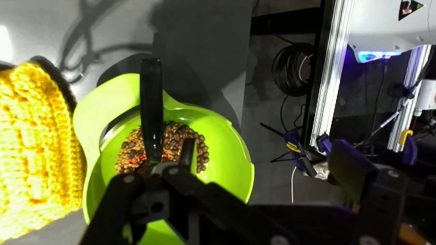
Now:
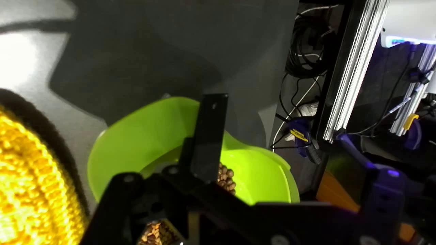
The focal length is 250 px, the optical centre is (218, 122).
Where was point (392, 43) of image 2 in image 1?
[366, 59]
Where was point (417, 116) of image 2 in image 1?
[411, 131]
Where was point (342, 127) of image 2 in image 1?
[325, 133]
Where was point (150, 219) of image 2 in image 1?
on the gripper
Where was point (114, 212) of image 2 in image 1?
on the gripper
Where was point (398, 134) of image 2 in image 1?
[395, 150]
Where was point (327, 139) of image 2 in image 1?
[312, 145]
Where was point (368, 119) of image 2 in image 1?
[359, 133]
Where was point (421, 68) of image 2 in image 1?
[406, 84]
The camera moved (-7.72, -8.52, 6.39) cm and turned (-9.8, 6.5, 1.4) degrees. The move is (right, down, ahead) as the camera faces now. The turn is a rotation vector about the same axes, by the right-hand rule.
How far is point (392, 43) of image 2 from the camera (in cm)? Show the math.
Match in image 1: (366, 59)
Lens distortion: small
With the camera's turn undone = (366, 59) rotated by (9.8, -6.5, -1.4) degrees = (335, 13)
Parallax in x = 335 − 392 = -57 px
Pixels from centre = 335 − 218 = 117 px
Depth = (focal length × move right − pixels from centre × move ahead) / parallax = (250 × (-7.72) − 117 × 6.39) / (-57) = (-1930 − 747.63) / (-57) = -2677.63 / (-57) = 47.0 cm
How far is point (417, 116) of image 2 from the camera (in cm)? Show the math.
Match in image 1: (411, 131)
Lens distortion: small
With the camera's turn undone = (411, 131) rotated by (9.8, -6.5, -1.4) degrees = (370, 85)
Parallax in x = 370 − 417 = -47 px
Pixels from centre = 370 − 218 = 152 px
Depth = (focal length × move right − pixels from centre × move ahead) / parallax = (250 × (-7.72) − 152 × 6.39) / (-47) = (-1930 − 971.28) / (-47) = -2901.28 / (-47) = 61.7 cm
